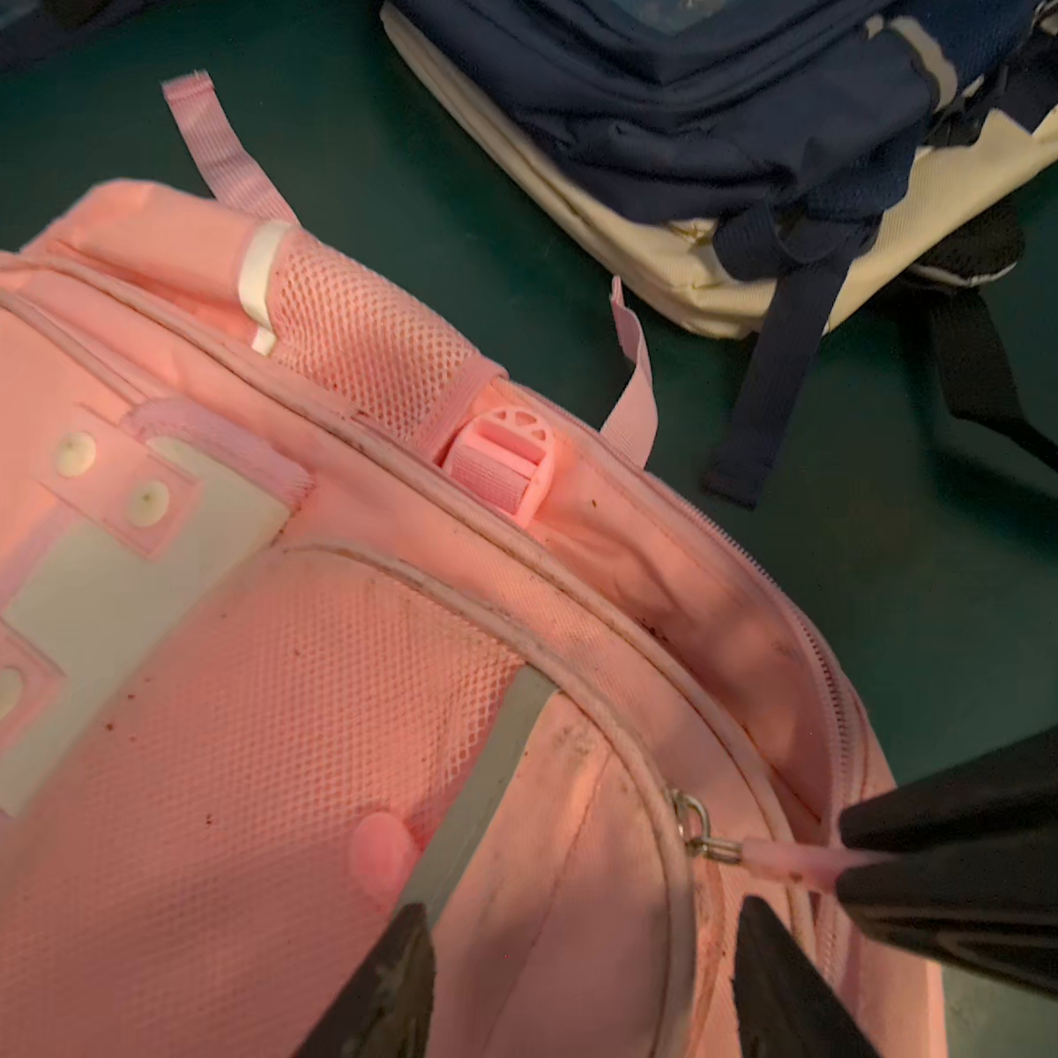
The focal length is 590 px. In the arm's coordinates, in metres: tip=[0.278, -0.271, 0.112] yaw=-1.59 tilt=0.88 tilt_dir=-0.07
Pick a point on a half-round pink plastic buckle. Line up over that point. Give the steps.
Half-round pink plastic buckle: pixel (502, 457)
Going straight down, the gripper lands at: (580, 868)
Gap right in the image: about -0.022 m
Gap up in the image: about 0.102 m
Image right, in the arm's axes = (cos(yaw), sin(yaw)) = (cos(-1.59), sin(-1.59)) = (-0.019, -1.000)
Image up, in the arm's axes = (-sin(yaw), cos(yaw)) = (1.000, -0.019)
Move = gap right * image right + gap up * image up = -0.022 * (-0.019, -1.000) + 0.102 * (1.000, -0.019) = (0.102, 0.020) m
Target = tip + move = (0.278, -0.271) + (0.102, 0.020) = (0.380, -0.251) m
Distance to move = sqrt(0.102^2 + 0.020^2) = 0.104 m
Already lined up (within 0.02 m)? 0.104 >= 0.02, so no
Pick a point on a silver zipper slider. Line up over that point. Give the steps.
Silver zipper slider: pixel (708, 846)
Going straight down, the gripper lands at: (580, 868)
Gap right in the image: about 0.027 m
Gap up in the image: about 0.003 m
Image right, in the arm's axes = (cos(yaw), sin(yaw)) = (cos(-1.59), sin(-1.59)) = (-0.019, -1.000)
Image up, in the arm's axes = (-sin(yaw), cos(yaw)) = (1.000, -0.019)
Move = gap right * image right + gap up * image up = 0.027 * (-0.019, -1.000) + 0.003 * (1.000, -0.019) = (0.002, -0.027) m
Target = tip + move = (0.278, -0.271) + (0.002, -0.027) = (0.280, -0.298) m
Distance to move = sqrt(0.002^2 + (-0.027)^2) = 0.027 m
Already lined up (within 0.02 m)? 0.027 >= 0.02, so no
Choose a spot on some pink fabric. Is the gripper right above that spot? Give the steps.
Pink fabric: pixel (237, 182)
Going straight down, the gripper lands at: (580, 868)
Gap right in the image: about -0.157 m
Gap up in the image: about 0.265 m
Image right, in the arm's axes = (cos(yaw), sin(yaw)) = (cos(-1.59), sin(-1.59)) = (-0.019, -1.000)
Image up, in the arm's axes = (-sin(yaw), cos(yaw)) = (1.000, -0.019)
Move = gap right * image right + gap up * image up = -0.157 * (-0.019, -1.000) + 0.265 * (1.000, -0.019) = (0.268, 0.152) m
Target = tip + move = (0.278, -0.271) + (0.268, 0.152) = (0.546, -0.119) m
Distance to move = sqrt(0.268^2 + 0.152^2) = 0.308 m
Lined up (within 0.02 m)? 0.308 >= 0.02, so no
